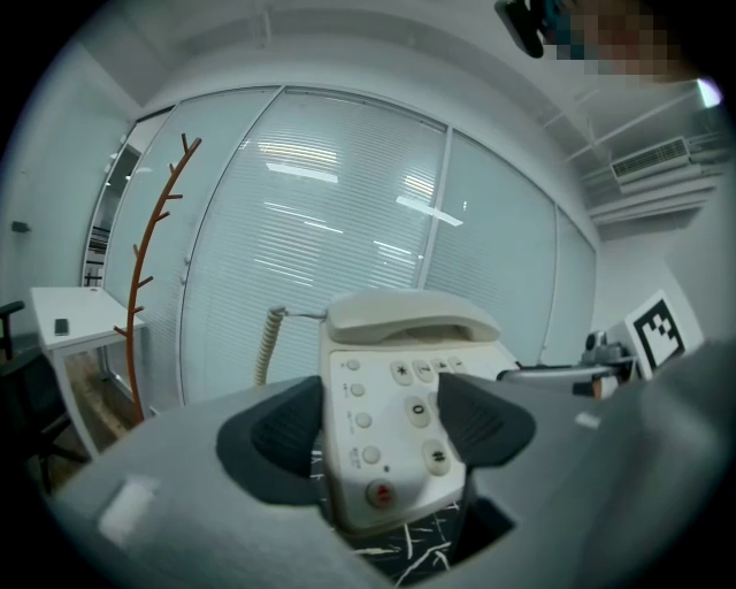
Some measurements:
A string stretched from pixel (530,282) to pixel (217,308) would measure 177.1 centimetres.
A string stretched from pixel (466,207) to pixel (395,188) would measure 40.5 centimetres.
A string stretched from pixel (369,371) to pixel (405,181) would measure 92.0 centimetres.
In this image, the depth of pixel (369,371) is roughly 10.0 centimetres.
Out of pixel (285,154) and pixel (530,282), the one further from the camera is pixel (530,282).
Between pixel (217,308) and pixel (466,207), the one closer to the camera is pixel (217,308).
